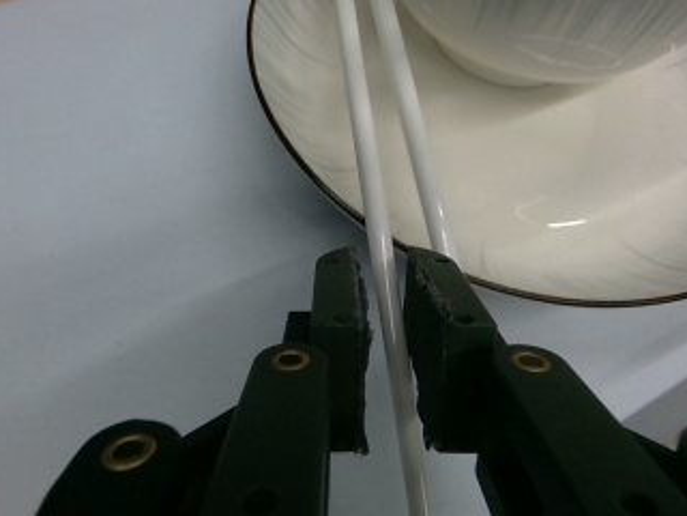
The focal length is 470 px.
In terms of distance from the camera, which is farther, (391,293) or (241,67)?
(241,67)

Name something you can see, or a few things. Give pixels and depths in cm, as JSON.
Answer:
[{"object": "saucer", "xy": [550, 216], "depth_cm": 15.0}]

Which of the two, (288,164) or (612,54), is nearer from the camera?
(612,54)

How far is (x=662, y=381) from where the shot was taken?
138 millimetres

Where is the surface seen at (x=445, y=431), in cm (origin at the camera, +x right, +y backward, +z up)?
(1.7, -7.8, -2.9)

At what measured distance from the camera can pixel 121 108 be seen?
6.56 inches

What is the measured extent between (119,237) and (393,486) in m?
0.110

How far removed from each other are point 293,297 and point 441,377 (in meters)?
0.072

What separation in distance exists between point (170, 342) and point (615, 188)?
0.150 metres

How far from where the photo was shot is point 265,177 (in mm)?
158

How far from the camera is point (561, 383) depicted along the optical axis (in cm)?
6.5

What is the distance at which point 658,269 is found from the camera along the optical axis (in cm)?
13.2

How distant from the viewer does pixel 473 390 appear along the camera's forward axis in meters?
0.076

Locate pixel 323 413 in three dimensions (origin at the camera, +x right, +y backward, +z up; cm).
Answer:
(-0.3, -6.0, -2.0)

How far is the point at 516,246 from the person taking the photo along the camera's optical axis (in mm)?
144

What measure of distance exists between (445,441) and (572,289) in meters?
0.071

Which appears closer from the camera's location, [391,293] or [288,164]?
[391,293]

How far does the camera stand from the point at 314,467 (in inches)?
2.02
